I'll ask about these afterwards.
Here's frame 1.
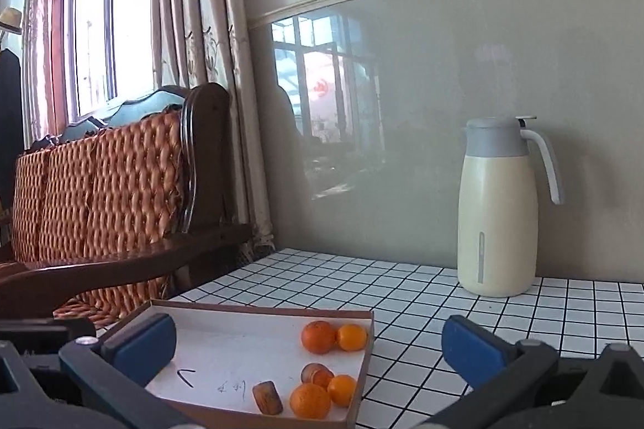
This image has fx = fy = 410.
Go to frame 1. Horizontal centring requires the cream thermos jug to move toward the left.
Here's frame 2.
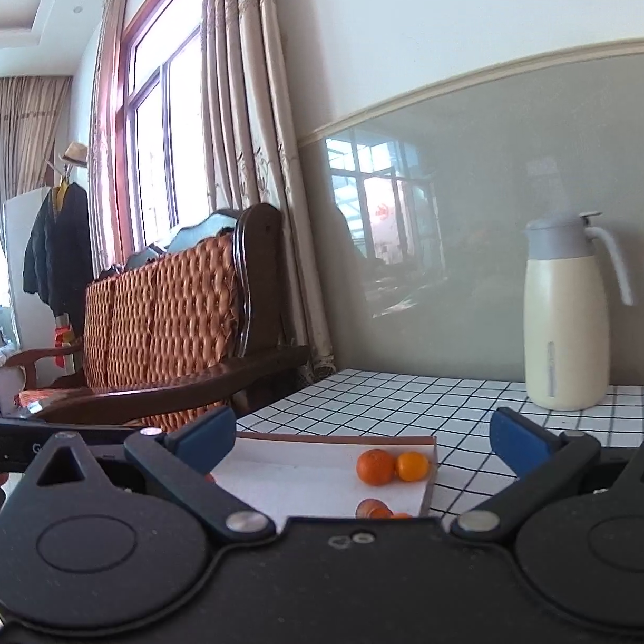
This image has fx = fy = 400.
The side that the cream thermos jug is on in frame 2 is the right.
